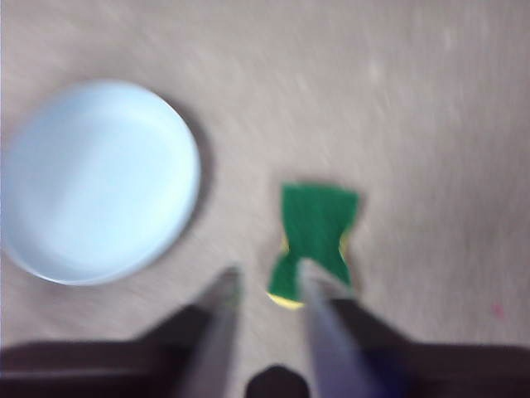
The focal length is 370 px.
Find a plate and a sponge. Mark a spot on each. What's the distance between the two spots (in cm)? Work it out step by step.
Plate: at (96, 179), depth: about 37.4 cm
Sponge: at (315, 237), depth: about 30.5 cm
Offset across the image: about 21.7 cm
Depth offset = 37.4 - 30.5 = 6.9 cm
Total distance = sqrt(offset across the image^2 + depth offset^2) = sqrt(21.7^2 + 6.9^2) = 22.8 cm
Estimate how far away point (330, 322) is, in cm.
9.0
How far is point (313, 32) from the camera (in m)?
0.411
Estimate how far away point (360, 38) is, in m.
0.403
